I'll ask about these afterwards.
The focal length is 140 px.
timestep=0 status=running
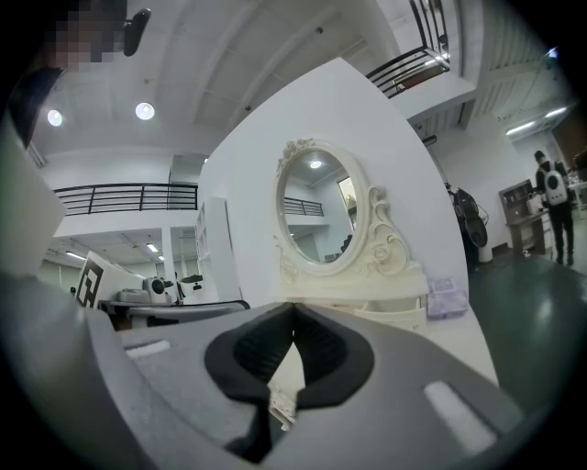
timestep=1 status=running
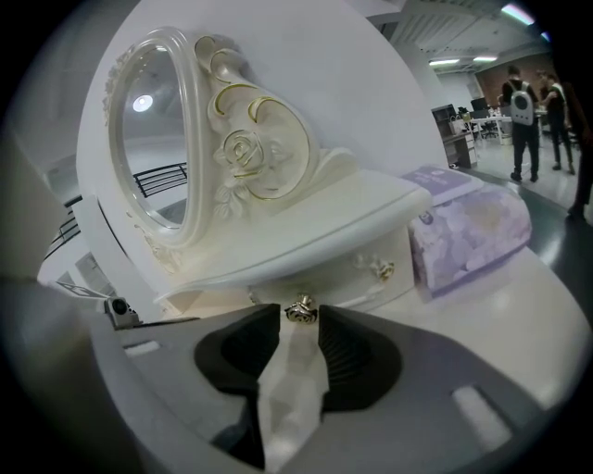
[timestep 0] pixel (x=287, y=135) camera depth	0.8 m
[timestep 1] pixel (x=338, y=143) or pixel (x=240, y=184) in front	Pixel (x=338, y=143)
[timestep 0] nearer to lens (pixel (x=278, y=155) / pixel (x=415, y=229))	Pixel (x=415, y=229)
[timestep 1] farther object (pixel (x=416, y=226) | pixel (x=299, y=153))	Pixel (x=299, y=153)
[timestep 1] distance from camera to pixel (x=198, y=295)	0.4 m
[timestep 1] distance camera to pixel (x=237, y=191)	0.2 m
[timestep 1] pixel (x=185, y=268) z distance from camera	0.4 m
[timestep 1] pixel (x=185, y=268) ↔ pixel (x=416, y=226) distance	0.5 m
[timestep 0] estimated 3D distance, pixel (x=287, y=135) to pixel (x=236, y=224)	0.9 m
